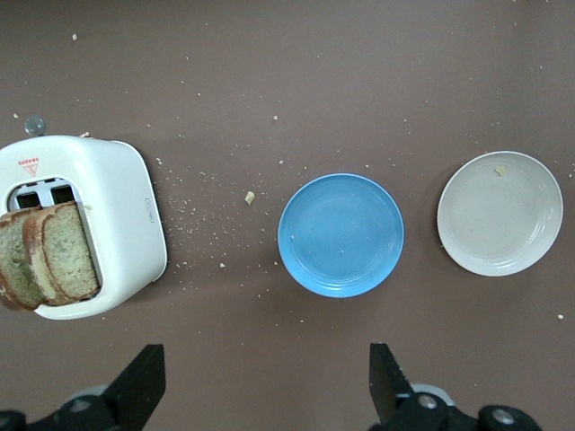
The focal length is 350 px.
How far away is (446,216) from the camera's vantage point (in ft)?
1.79

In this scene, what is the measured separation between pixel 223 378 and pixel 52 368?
0.978 feet

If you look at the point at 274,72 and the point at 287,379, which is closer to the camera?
the point at 274,72

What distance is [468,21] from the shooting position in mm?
524

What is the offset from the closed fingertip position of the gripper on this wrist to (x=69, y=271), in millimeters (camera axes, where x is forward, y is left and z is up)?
(213, 231, 5)

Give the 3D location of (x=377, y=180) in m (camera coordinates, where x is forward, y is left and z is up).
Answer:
(0.556, -0.139, 0.063)

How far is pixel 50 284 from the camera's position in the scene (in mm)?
345

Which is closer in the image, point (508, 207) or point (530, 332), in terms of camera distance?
point (508, 207)

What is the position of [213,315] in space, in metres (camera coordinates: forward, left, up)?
(0.588, 0.131, -0.163)

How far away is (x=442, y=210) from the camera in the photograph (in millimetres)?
538

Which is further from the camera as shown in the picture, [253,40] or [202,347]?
[202,347]

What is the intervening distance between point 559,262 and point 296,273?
0.44 metres

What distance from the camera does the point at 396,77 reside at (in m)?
0.54

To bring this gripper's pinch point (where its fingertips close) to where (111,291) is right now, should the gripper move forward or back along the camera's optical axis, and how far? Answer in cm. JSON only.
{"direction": "forward", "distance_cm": 25.3}

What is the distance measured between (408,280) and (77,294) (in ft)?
1.56

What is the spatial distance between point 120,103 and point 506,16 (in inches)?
23.86

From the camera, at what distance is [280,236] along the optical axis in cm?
54.6

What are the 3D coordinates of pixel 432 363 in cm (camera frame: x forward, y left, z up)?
(59.8, -24.6, -24.9)

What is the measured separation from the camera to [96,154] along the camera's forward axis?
1.377ft

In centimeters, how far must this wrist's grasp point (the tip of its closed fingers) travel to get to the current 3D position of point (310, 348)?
46.2

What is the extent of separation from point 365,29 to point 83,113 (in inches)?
18.00

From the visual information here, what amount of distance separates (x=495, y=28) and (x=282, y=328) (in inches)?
22.86

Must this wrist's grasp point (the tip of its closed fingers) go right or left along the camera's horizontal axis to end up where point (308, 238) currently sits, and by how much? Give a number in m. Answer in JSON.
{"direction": "right", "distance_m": 0.039}

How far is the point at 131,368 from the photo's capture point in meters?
0.13

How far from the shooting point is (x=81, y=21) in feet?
1.72
